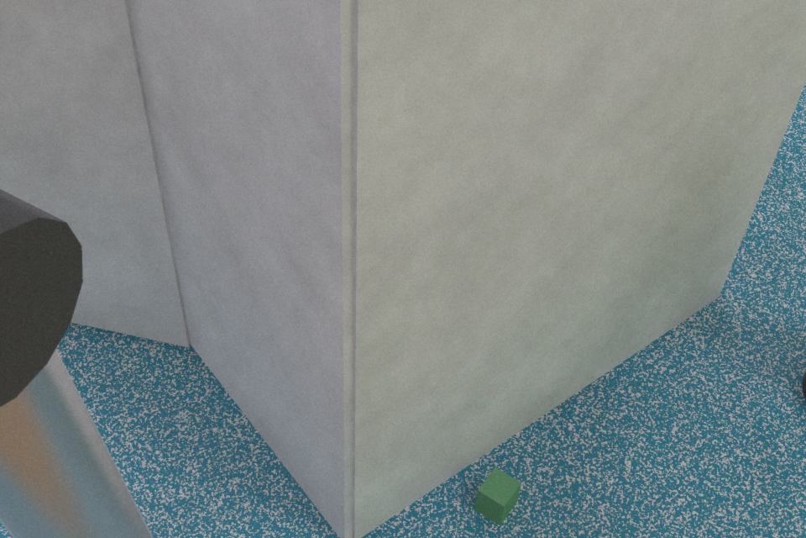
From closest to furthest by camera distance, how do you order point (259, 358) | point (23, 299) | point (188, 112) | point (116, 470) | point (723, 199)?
point (23, 299) → point (116, 470) → point (188, 112) → point (259, 358) → point (723, 199)

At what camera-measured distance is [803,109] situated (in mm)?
1336

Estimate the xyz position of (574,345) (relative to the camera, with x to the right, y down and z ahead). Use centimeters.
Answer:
(14.5, 6.5, 101.4)

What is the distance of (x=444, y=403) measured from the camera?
0.92 metres

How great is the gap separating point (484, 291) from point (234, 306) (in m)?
0.21

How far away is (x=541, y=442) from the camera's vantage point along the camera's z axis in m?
1.06

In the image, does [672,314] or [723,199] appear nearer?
[723,199]

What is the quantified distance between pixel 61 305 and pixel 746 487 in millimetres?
753

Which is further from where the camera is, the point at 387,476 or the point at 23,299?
the point at 387,476

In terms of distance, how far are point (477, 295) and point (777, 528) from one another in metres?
0.38

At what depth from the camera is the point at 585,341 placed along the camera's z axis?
1024 mm

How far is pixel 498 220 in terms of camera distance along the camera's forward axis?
779 mm

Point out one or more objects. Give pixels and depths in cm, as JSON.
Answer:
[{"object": "block", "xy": [497, 496], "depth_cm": 99.0}]

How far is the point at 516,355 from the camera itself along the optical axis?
94.8 centimetres

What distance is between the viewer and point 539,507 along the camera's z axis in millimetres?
1023

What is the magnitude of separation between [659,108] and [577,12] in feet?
0.55

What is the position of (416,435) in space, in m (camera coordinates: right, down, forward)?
(0.011, 0.128, 0.930)

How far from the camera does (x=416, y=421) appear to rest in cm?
91.2
